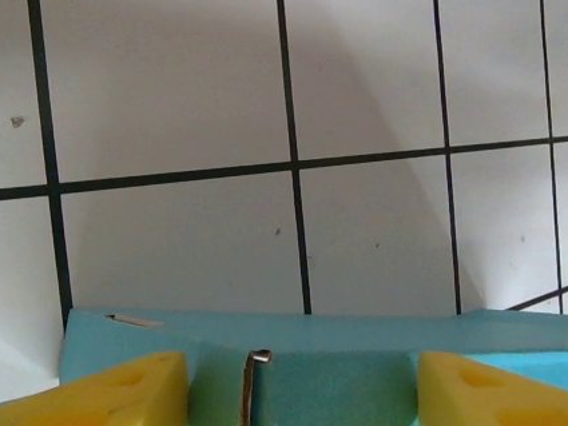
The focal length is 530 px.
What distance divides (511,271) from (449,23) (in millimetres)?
152

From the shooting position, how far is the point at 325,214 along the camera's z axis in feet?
0.802

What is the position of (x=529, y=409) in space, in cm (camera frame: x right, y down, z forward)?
(3.3, 2.6, 7.1)

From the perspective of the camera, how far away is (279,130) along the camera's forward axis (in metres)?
0.230

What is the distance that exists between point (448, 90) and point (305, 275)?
133mm

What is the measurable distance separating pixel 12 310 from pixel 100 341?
0.140 feet

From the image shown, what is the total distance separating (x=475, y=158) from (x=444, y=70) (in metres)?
0.054

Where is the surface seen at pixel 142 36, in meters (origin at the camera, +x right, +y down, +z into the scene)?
(-0.053, -0.067, 0.196)

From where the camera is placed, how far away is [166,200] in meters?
0.204

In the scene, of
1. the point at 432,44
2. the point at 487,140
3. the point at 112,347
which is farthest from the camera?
the point at 487,140

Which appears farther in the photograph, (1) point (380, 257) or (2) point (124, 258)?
(1) point (380, 257)

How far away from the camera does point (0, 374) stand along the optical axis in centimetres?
17.7

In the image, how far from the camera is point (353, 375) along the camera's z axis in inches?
3.63

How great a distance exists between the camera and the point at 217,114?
21.4 centimetres

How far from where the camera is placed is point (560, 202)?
34.6 cm

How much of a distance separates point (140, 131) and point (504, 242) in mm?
225

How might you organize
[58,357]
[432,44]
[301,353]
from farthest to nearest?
[432,44]
[58,357]
[301,353]

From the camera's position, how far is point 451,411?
0.075 metres

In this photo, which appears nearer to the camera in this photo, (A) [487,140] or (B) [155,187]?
(B) [155,187]

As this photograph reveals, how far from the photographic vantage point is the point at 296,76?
0.233 m

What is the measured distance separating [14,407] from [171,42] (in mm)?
160

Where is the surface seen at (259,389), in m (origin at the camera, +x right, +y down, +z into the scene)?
(-0.004, 0.028, 0.085)

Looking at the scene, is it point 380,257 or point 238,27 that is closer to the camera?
point 238,27
